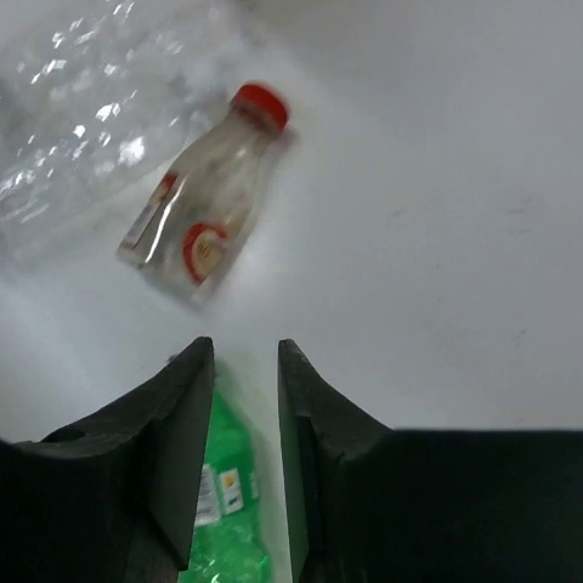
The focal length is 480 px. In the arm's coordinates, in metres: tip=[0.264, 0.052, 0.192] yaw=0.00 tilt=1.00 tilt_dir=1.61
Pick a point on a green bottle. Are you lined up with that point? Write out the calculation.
Green bottle: at (227, 510)
Going straight down, the gripper lands at: (271, 350)
Error right in the image ≈ -0.021 m
Error up in the image ≈ -0.089 m
Image right, in the arm's axes = (cos(yaw), sin(yaw)) = (cos(0.00), sin(0.00)) = (1.000, 0.000)
Image up, in the arm's axes = (-sin(yaw), cos(yaw)) = (0.000, 1.000)
Move = error right × image right + error up × image up = -0.021 × (1.000, 0.000) + (-0.089) × (0.000, 1.000) = (-0.021, -0.089) m
Goal = tip + move = (0.264, 0.052) + (-0.021, -0.089) = (0.243, -0.037) m
Length of the move = √((-0.021)² + (-0.089)²) = 0.091 m
Lined up (within 0.02 m)? 0.091 ≥ 0.02, so no
